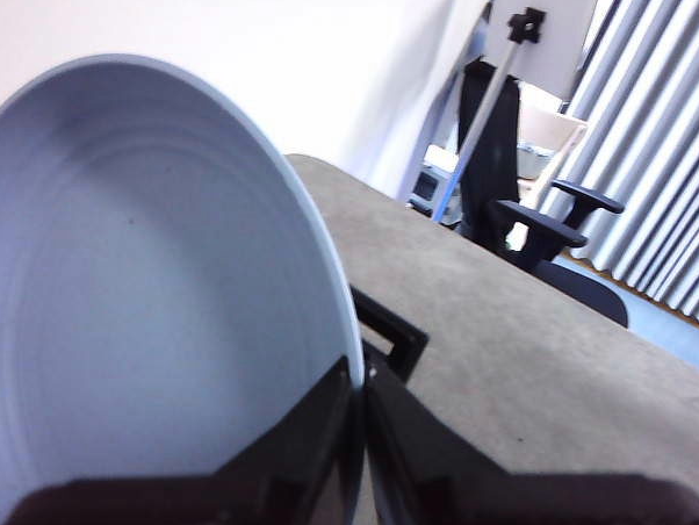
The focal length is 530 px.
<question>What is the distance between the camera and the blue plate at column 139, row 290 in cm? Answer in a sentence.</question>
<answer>The picture puts the blue plate at column 139, row 290 at a depth of 17.8cm.</answer>
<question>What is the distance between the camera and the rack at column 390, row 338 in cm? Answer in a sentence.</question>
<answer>The picture puts the rack at column 390, row 338 at a depth of 43.9cm.</answer>
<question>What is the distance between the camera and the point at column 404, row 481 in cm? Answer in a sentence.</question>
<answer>The picture puts the point at column 404, row 481 at a depth of 7.9cm.</answer>
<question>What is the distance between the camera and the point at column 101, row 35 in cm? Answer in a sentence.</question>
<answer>The picture puts the point at column 101, row 35 at a depth of 53.8cm.</answer>
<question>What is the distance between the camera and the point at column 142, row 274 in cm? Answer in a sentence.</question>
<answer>The picture puts the point at column 142, row 274 at a depth of 17.8cm.</answer>
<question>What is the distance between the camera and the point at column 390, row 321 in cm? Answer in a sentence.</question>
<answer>The picture puts the point at column 390, row 321 at a depth of 44.0cm.</answer>
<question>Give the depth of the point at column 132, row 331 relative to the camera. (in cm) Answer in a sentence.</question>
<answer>The distance between the lens and the point at column 132, row 331 is 17.8cm.</answer>
